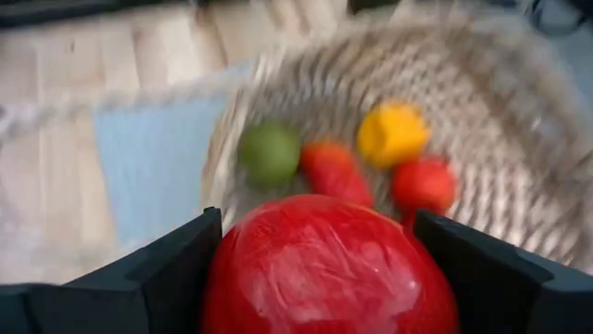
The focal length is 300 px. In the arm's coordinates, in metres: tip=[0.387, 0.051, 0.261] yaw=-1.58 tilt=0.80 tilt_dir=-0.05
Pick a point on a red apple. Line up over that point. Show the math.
Red apple: at (329, 269)
Spot straight below the gripper: (324, 220)
Gap right in the picture ≈ -0.004 m
Gap up in the picture ≈ -0.021 m
Picture right, in the arm's axes = (cos(yaw), sin(yaw)) = (cos(-1.58), sin(-1.58)) = (-0.009, -1.000)
Picture up, in the arm's axes = (-sin(yaw), cos(yaw)) = (1.000, -0.009)
Move = gap right × picture right + gap up × picture up = -0.004 × (-0.009, -1.000) + (-0.021) × (1.000, -0.009) = (-0.021, 0.004) m
Goal = tip + move = (0.387, 0.051) + (-0.021, 0.004) = (0.366, 0.055) m
Distance to move = √((-0.021)² + 0.004²) = 0.021 m
Lined up before moving (within 0.02 m)? 0.021 ≥ 0.02, so no
